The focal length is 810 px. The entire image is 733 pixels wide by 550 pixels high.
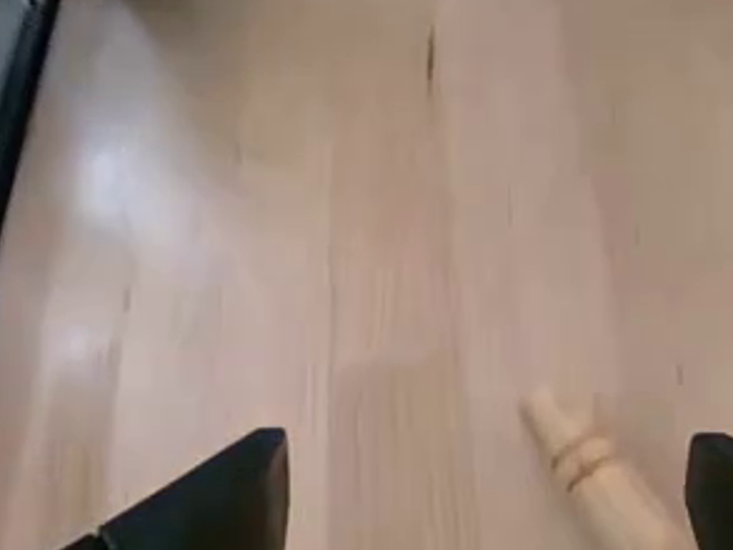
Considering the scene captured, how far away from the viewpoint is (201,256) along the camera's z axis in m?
0.325

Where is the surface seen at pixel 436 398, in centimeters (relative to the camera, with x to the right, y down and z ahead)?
(2.1, 3.7, 24.1)

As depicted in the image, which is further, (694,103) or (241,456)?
(694,103)

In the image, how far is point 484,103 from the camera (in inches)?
11.47

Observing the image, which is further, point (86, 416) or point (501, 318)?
point (86, 416)

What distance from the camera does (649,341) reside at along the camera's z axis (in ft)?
0.708

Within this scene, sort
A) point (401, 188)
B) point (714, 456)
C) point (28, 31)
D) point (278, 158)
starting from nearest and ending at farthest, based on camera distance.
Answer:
1. point (714, 456)
2. point (401, 188)
3. point (278, 158)
4. point (28, 31)

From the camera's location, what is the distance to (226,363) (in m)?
0.290

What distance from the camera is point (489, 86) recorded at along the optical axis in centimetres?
29.4

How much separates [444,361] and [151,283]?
141mm

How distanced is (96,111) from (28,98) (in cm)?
7.0

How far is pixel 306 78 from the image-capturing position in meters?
0.348

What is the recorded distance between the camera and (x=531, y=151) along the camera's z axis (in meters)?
0.269

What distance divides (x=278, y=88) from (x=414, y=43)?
0.064 m

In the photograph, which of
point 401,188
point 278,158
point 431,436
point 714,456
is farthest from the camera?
point 278,158

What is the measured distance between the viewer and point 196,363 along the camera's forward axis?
29.8 centimetres

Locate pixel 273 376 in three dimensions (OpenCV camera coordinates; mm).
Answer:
(-31, 35, 276)

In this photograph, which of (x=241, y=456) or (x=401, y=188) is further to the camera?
(x=401, y=188)

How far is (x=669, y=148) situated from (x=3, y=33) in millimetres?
421

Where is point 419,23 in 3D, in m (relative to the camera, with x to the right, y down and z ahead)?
(0.022, -0.100, 0.330)

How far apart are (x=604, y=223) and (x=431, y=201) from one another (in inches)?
2.49

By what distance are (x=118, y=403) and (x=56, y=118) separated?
19.3 cm

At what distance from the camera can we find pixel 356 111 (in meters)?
0.323
